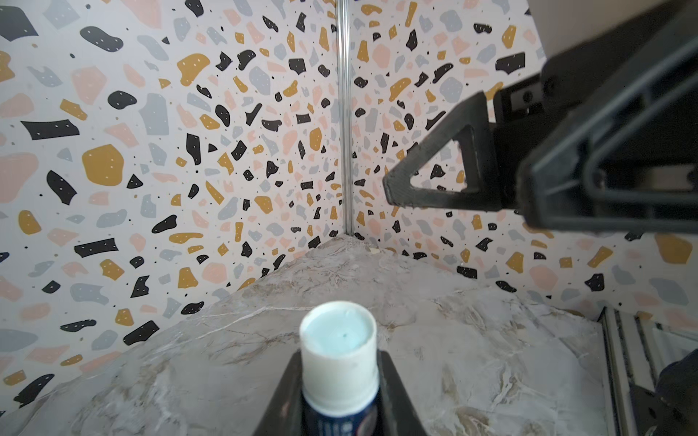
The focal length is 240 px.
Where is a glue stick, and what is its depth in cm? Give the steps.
Position in the image: (338, 327)
Edges: (302, 370), (377, 367)
Apparent span = √((377 − 302)² + (370 − 367)²) = 75 px
Physical span ≈ 2.2 cm
Depth = focal length × physical span ÷ apparent span = 240 × 2.2 ÷ 75 = 7.0 cm
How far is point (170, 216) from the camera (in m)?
0.516
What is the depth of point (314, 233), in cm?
84.7
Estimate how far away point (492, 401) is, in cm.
37.7
